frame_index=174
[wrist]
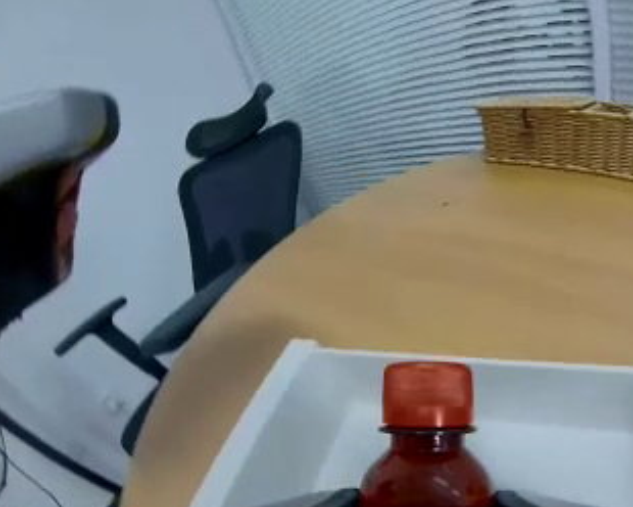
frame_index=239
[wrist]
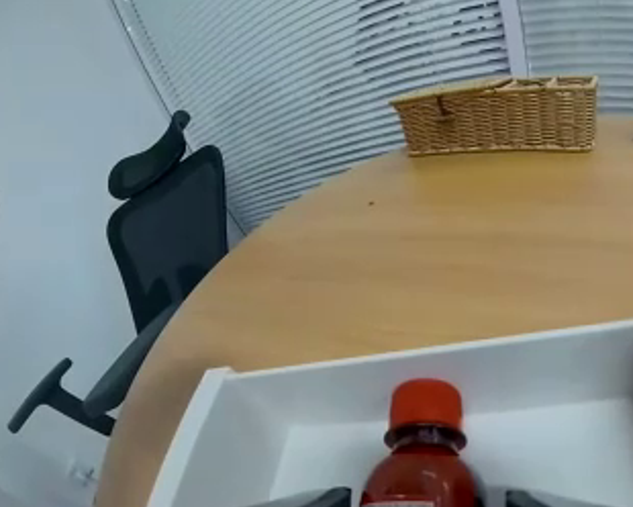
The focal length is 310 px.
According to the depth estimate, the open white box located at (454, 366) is 96 millimeters from the camera.
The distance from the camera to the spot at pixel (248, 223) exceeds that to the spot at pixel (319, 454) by 1159 millimeters.
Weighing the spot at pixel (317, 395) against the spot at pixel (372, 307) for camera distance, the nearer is the spot at pixel (317, 395).
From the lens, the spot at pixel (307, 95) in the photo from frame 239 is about 818 millimeters away.
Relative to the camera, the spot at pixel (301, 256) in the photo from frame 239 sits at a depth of 372 millimeters.
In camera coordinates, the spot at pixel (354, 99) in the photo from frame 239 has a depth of 751 millimeters.
